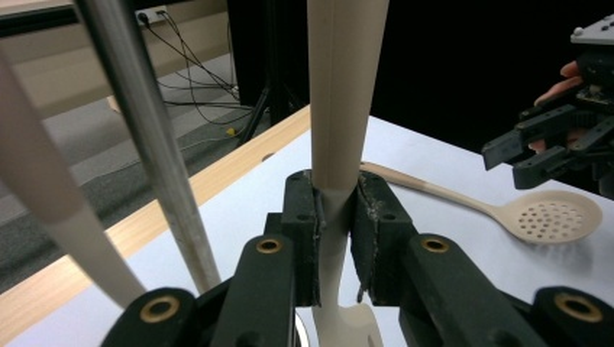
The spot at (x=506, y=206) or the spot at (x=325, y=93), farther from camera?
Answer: the spot at (x=506, y=206)
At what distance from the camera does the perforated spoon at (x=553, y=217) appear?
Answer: 411 millimeters
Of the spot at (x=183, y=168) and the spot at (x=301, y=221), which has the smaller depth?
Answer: the spot at (x=301, y=221)
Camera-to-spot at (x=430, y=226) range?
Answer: 448 millimeters
